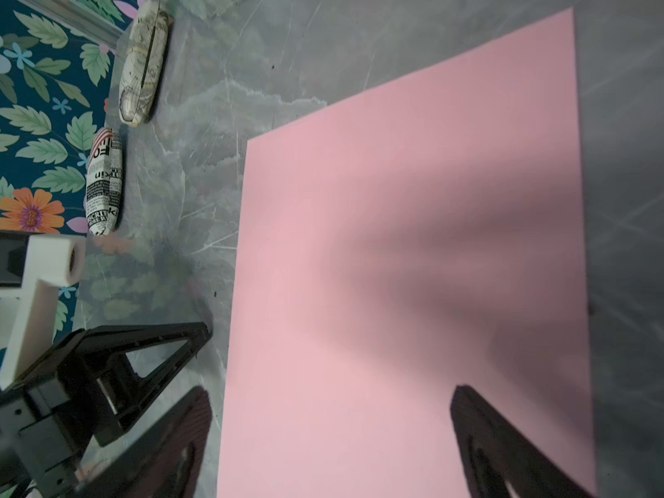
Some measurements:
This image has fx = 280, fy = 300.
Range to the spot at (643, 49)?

3.9 inches.

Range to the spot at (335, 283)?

6.5 inches.

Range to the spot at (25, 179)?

20.1 inches.

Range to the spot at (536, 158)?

4.5 inches.

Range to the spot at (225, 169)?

9.8 inches.

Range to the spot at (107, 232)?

15.9 inches.

